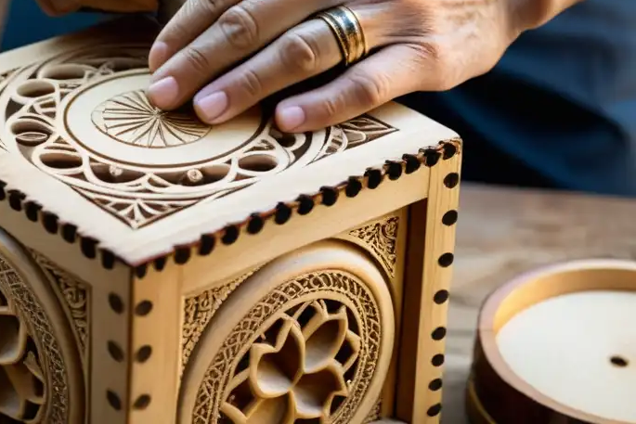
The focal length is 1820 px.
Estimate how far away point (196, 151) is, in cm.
64.5
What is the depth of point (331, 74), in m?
0.673
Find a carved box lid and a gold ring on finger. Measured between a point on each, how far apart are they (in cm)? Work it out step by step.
Carved box lid: at (137, 147), depth ~ 64.8 cm
Gold ring on finger: at (345, 32), depth ~ 66.3 cm
Offset in the image plane ~ 8.6 cm
Depth offset = 66.3 - 64.8 = 1.5 cm
Straight-line distance = sqrt(offset in the image plane**2 + depth offset**2) = sqrt(8.6**2 + 1.5**2) = 8.7 cm
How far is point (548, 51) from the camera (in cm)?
89.0
